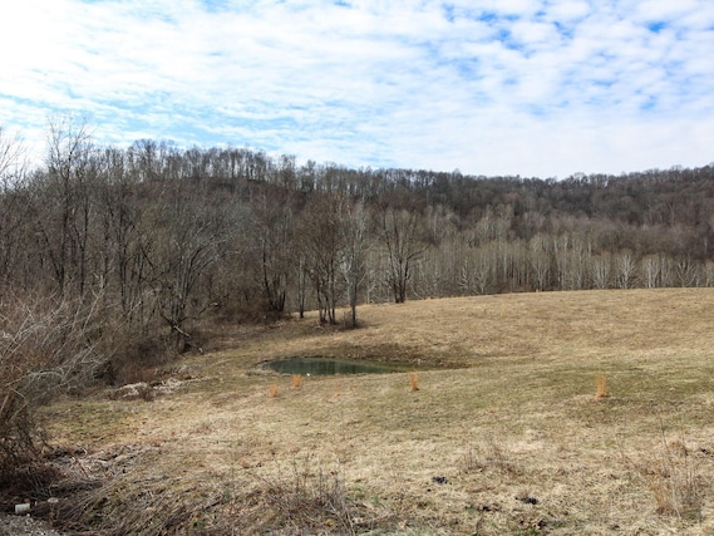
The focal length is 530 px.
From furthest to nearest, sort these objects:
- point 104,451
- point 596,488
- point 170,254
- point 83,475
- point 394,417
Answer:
1. point 170,254
2. point 394,417
3. point 104,451
4. point 83,475
5. point 596,488

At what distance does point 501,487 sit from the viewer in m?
6.15

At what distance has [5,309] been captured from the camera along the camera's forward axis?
8431mm

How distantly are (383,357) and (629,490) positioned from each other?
18.2m

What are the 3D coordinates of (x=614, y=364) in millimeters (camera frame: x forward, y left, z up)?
(14203, -6950, -2613)

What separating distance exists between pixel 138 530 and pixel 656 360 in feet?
44.6

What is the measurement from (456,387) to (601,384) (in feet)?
13.1

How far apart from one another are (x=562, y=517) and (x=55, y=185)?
25255mm

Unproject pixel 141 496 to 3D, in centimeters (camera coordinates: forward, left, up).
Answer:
(683, 281, -297)

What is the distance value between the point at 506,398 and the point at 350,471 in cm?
496

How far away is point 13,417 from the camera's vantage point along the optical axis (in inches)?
254

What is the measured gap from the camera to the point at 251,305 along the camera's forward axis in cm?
3758

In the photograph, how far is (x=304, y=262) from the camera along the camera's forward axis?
34621mm

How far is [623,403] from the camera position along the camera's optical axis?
30.8ft

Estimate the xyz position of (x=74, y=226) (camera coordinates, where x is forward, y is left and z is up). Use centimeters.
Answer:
(2400, 1291, 189)

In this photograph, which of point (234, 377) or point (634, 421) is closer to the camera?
point (634, 421)

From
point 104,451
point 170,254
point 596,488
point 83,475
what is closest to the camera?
point 596,488

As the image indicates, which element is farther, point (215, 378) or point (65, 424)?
point (215, 378)

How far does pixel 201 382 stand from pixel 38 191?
12875mm

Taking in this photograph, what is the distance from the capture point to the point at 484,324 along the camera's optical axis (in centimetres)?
2732

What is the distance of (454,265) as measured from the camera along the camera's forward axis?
257 ft

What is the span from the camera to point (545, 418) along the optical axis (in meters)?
9.14

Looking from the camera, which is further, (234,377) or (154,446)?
(234,377)
